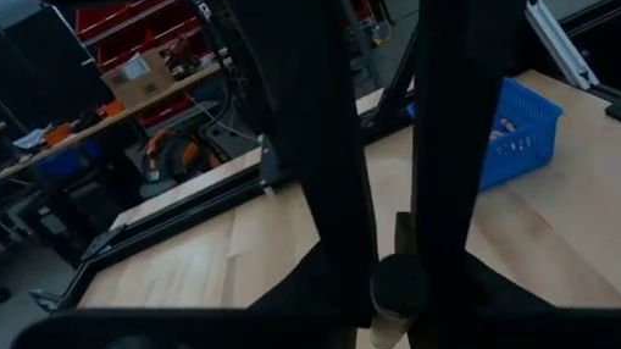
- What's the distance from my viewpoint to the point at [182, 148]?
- Approximately 214.3 centimetres.
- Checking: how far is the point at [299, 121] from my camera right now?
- Approximately 5.9 centimetres.
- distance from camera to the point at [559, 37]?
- Approximately 46.1 centimetres.
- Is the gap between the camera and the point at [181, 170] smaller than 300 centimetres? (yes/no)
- Yes.
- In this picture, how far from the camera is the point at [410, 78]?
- Approximately 55.1 centimetres.
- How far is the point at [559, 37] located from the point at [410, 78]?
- Approximately 19.3 centimetres.
